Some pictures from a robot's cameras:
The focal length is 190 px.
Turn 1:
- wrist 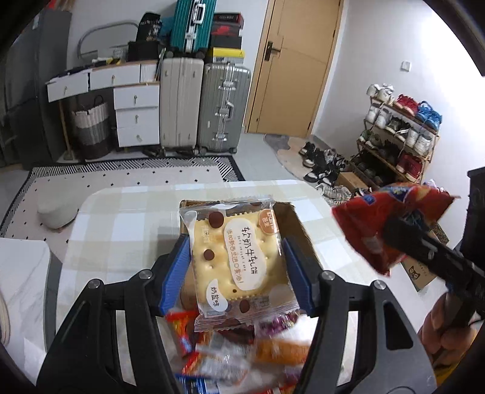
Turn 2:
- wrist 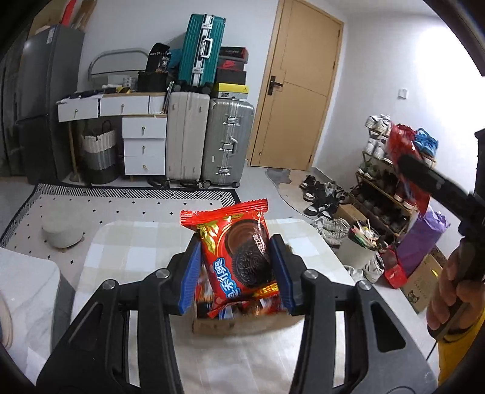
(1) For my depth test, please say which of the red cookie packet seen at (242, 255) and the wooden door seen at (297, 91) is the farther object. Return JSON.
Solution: {"estimate": "wooden door"}
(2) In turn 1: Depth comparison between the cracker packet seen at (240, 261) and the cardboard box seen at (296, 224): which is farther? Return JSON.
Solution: {"estimate": "cardboard box"}
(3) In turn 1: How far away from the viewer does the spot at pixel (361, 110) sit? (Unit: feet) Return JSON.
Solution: {"estimate_ft": 6.8}
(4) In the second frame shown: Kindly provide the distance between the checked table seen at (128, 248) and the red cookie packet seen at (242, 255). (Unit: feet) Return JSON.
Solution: {"estimate_ft": 1.7}
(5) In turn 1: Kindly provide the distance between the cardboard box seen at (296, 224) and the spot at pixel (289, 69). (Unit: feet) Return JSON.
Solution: {"estimate_ft": 8.7}
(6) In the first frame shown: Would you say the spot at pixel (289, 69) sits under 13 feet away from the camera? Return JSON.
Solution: {"estimate": true}
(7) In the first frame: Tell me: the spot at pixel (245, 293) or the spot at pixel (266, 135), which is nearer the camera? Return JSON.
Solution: {"estimate": "spot at pixel (245, 293)"}
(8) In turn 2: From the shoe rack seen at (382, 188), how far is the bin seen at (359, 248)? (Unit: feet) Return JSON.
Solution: {"estimate_ft": 3.3}
